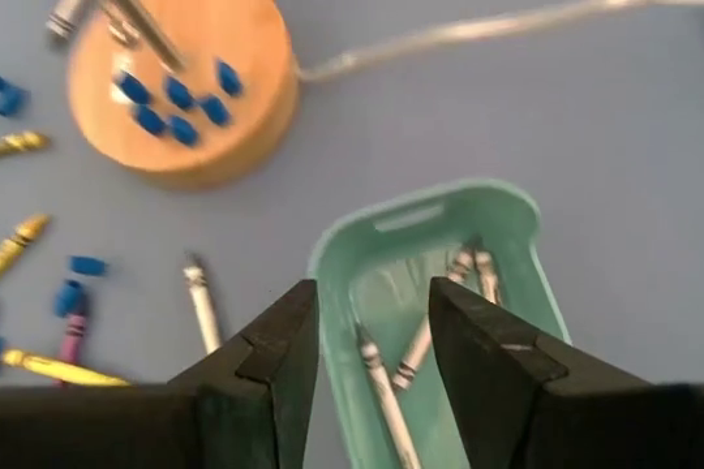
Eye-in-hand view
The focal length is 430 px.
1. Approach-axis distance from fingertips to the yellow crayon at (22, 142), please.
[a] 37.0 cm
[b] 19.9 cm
b
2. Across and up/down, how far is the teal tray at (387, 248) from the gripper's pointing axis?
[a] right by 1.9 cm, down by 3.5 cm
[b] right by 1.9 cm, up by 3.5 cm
a
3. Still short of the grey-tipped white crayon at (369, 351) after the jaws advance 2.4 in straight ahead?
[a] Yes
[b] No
a
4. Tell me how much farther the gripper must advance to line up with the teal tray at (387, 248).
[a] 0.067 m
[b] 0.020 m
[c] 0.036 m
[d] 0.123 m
d
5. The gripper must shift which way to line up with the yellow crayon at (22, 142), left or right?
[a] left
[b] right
a
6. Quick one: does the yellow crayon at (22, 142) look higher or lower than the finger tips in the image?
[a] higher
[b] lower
a
